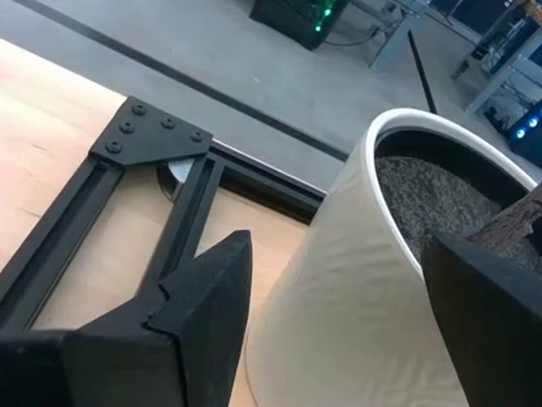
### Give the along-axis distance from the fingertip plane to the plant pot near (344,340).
~0.021 m.

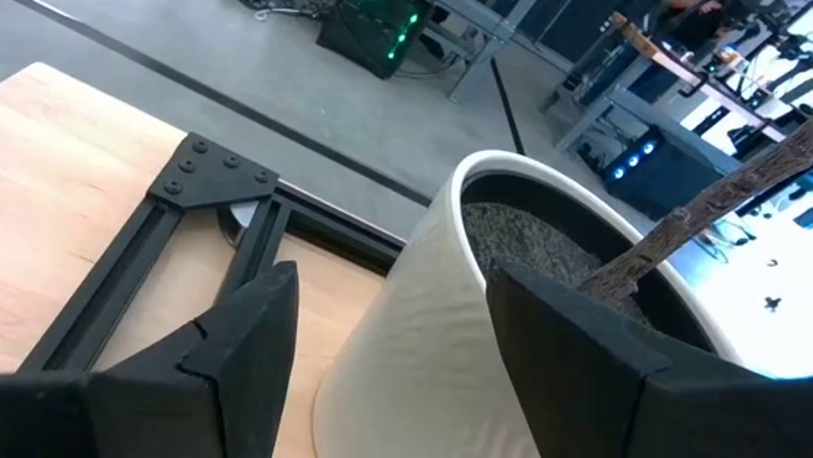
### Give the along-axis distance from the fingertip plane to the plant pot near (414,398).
~0.023 m.

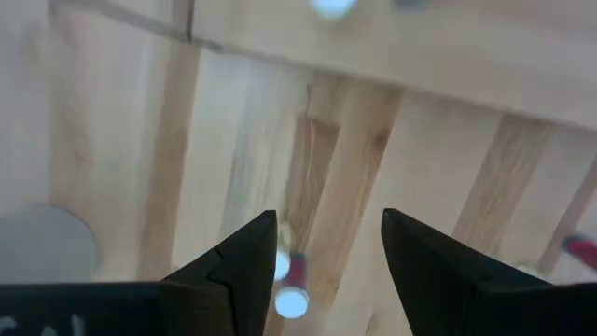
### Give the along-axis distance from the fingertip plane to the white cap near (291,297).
~0.098 m.

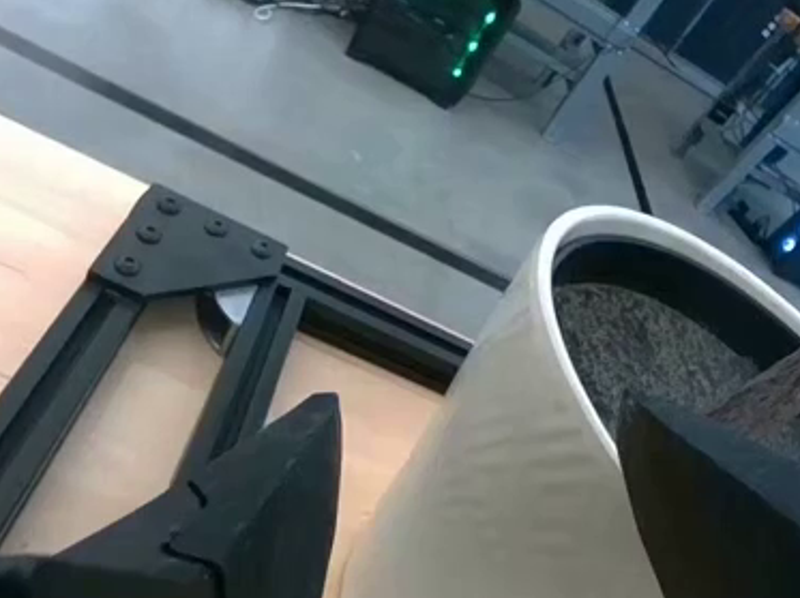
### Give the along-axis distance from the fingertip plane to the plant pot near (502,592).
~0.020 m.

